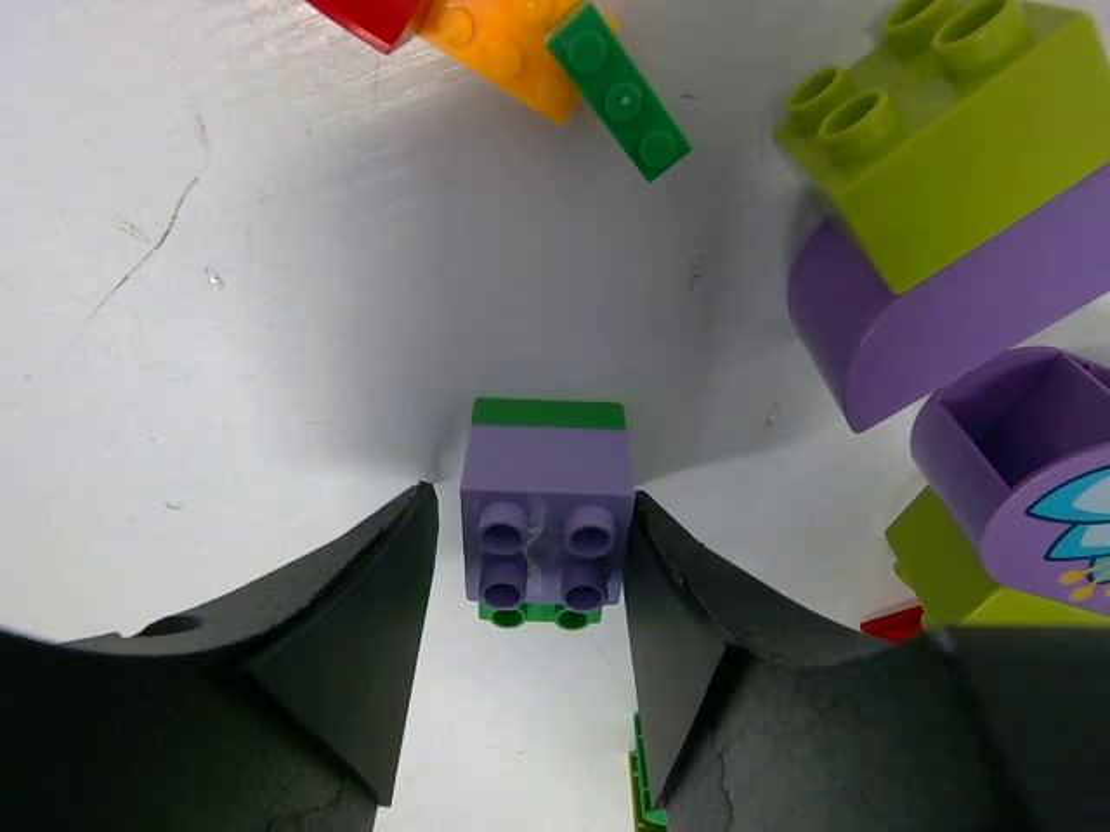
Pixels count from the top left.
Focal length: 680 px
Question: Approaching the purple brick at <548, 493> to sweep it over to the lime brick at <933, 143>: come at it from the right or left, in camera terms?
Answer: left

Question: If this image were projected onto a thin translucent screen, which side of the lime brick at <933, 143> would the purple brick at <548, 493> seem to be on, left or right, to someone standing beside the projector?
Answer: left

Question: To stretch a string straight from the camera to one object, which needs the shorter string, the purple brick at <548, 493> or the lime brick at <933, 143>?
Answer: the lime brick

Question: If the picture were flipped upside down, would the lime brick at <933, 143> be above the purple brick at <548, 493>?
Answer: no

